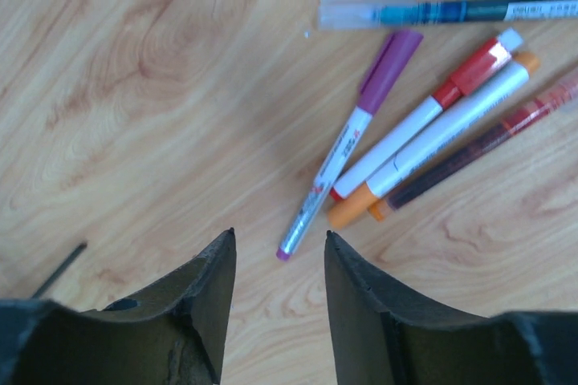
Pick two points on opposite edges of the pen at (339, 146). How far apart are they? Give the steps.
Real size ≈ 13.9 cm
Edges: (276, 254), (409, 30)
Size in pixels = √((409 - 276)² + (254 - 30)²) = 261 px
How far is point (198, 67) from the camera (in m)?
0.198
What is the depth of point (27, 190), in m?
0.263
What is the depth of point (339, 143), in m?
0.183
